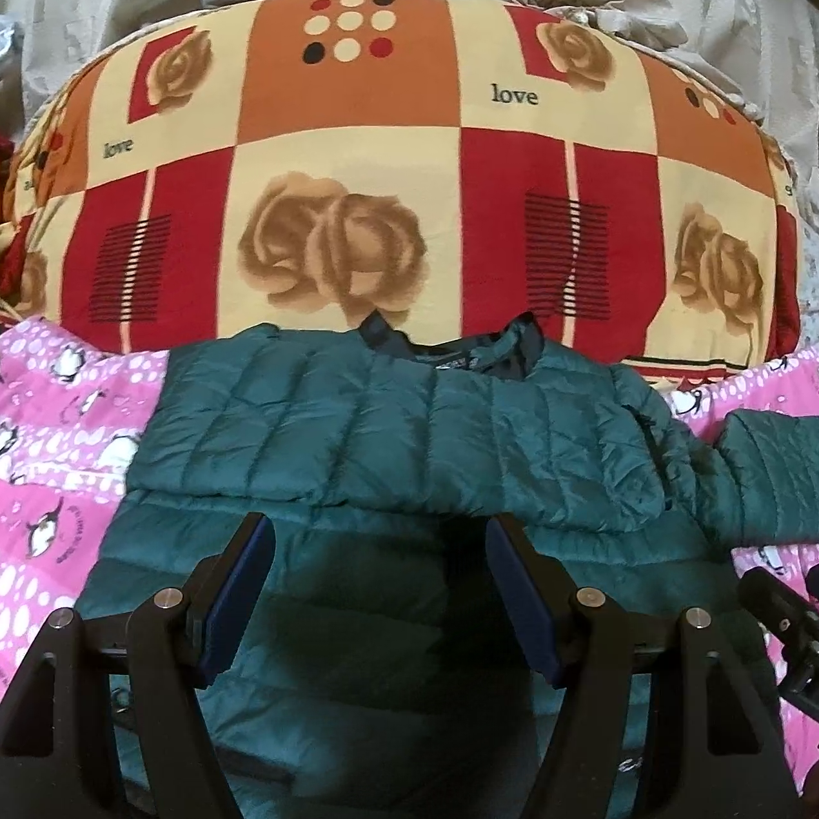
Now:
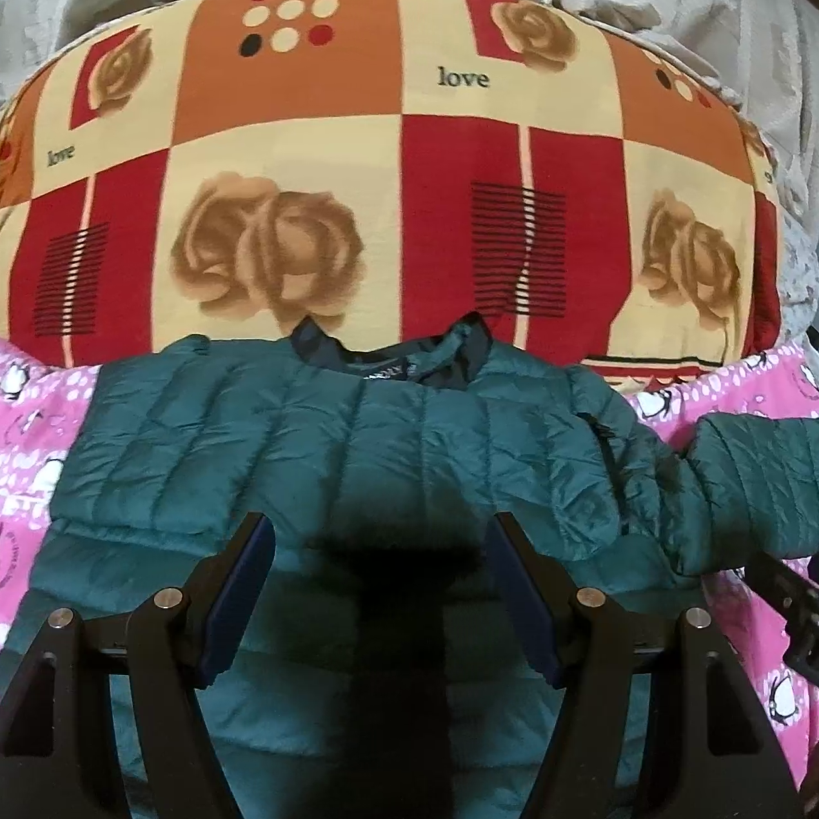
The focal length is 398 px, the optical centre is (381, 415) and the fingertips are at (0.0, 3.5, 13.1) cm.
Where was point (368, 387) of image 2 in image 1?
[439, 375]
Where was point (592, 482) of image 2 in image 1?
[639, 463]
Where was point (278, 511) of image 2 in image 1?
[375, 476]
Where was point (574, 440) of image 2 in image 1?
[621, 427]
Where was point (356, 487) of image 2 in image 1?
[444, 457]
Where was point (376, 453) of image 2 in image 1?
[457, 429]
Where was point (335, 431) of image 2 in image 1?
[417, 410]
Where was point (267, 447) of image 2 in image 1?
[356, 422]
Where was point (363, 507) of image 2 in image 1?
[451, 474]
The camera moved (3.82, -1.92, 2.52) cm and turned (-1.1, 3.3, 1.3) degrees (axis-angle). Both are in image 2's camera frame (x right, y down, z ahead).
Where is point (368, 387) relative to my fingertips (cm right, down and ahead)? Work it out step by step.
Match in image 1: (439, 375)
Lens distortion: small
With the camera's turn undone = (439, 375) rotated by (1.1, -3.3, -1.3) degrees = (415, 367)
Disparity in x = 415 - 368 = 47 px
Pixels from centre = 415 - 381 = 34 px
Depth = (focal length × move right - pixels from centre × move ahead) / disparity = (398 × 3.82 - 34 × 2.52) / 47 = (1520.36 - 85.68) / 47 = 1434.68 / 47 = 30.5 cm
Right of the camera = (x - centre x) × depth / focal length = (368 - 381) × 30.5 / 398 = -1.0 cm
Down from the camera = (y - centre y) × depth / focal length = (387 - 415) × 30.5 / 398 = -2.1 cm
From the fingertips = (right, down, depth) - fingertips = (-1.0, -2.1, 30.5) - (0.0, 3.5, 13.1) = (-1.0, -5.6, 17.4) cm
Between the fingers? no
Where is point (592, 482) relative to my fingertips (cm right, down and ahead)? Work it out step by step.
Match in image 1: (639, 463)
Lens distortion: noticeable, but triangulation still works here
With the camera's turn undone = (639, 463) rotated by (1.1, -3.3, -1.3) degrees = (608, 448)
Disparity in y = 448 - 482 = -34 px
Pixels from centre = 448 - 415 = 33 px
Depth = (focal length × move down - pixels from centre × move ahead) / disparity = (398 × (-1.92) - 33 × 2.52) / (-34) = (-764.16 - 83.16) / (-34) = -847.32 / (-34) = 24.9 cm
Right of the camera ≈ 14.9 cm
Down from the camera ≈ 4.7 cm
From the fingertips = (right, down, depth) - fingertips = (14.9, 4.7, 24.9) - (0.0, 3.5, 13.1) = (14.9, 1.2, 11.8) cm
Between the fingers? no
